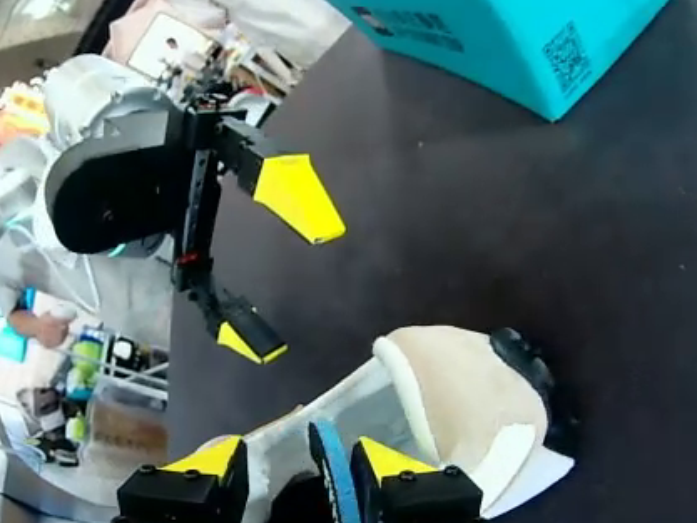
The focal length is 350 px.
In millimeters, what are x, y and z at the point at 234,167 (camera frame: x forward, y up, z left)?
(155, 45, 51)

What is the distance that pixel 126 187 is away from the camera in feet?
0.541

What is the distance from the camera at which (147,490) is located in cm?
6.2

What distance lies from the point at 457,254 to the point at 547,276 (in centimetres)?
7.1

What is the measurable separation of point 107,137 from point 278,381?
0.875ft

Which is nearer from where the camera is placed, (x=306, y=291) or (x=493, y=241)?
(x=493, y=241)

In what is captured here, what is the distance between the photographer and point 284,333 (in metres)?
0.354

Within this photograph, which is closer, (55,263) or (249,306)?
(249,306)

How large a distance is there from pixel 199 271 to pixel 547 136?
0.272 meters

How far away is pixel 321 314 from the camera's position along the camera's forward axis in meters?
0.325

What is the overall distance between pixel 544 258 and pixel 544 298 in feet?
0.085

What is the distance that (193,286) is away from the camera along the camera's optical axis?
21.9cm

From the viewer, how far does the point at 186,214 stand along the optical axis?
203 mm

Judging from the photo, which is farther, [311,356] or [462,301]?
[311,356]

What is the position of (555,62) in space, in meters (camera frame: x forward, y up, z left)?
(0.184, 0.141, -0.146)

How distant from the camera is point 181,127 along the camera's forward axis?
0.527 ft

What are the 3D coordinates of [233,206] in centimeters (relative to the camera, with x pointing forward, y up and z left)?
(64.1, 10.9, 21.5)

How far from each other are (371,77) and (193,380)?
1.705ft

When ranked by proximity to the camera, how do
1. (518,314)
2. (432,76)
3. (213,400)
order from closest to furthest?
(518,314) < (432,76) < (213,400)

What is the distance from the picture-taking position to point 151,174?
6.81 inches

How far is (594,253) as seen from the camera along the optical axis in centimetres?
17.2

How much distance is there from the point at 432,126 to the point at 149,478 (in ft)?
1.126

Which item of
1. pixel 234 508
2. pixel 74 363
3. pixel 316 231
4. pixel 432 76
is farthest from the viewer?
pixel 74 363
